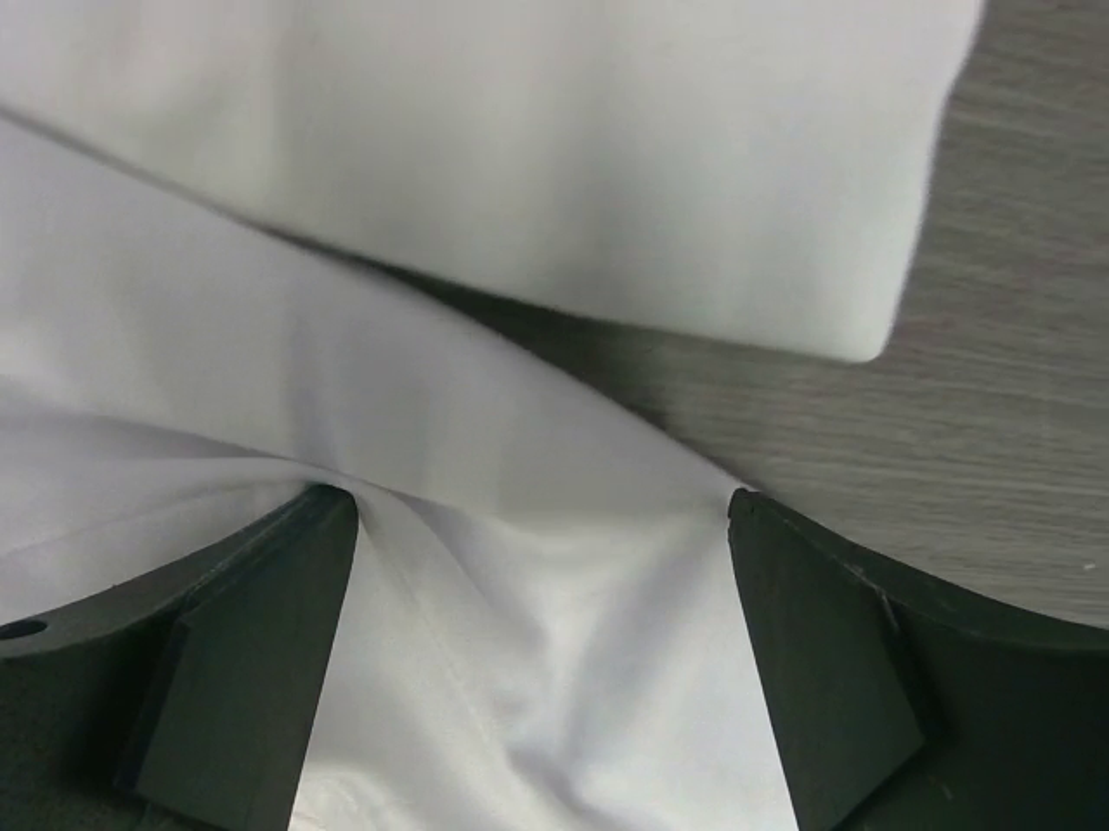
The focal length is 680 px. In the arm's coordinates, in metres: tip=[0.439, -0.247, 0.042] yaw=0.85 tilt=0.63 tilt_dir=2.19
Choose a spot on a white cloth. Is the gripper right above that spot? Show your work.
White cloth: at (706, 165)
Spot straight below the gripper: (540, 500)
Gap right in the image ~ 0.030 m
Gap up in the image ~ 0.069 m
Image right, in the arm's axes = (cos(yaw), sin(yaw)) = (cos(0.85), sin(0.85)) = (0.660, 0.751)
Image up, in the arm's axes = (-sin(yaw), cos(yaw)) = (-0.751, 0.660)
Move = gap right * image right + gap up * image up = 0.030 * (0.660, 0.751) + 0.069 * (-0.751, 0.660) = (-0.032, 0.068) m
New position = tip + move = (0.439, -0.247) + (-0.032, 0.068) = (0.407, -0.179) m
Length of the move = sqrt((-0.032)**2 + 0.068**2) = 0.075 m
Lined up (within 0.02 m)? 0.075 >= 0.02, so no
